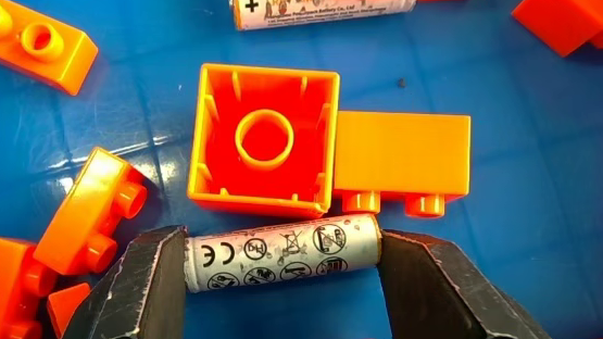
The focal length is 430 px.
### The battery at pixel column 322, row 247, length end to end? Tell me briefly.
The maximum extent of the battery at pixel column 322, row 247 is roughly 4.8 cm.

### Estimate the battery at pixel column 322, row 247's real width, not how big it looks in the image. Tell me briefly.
The real width of the battery at pixel column 322, row 247 is roughly 1.3 cm.

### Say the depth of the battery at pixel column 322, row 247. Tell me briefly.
Along the camera's viewing axis, the battery at pixel column 322, row 247 is 10.1 cm out.

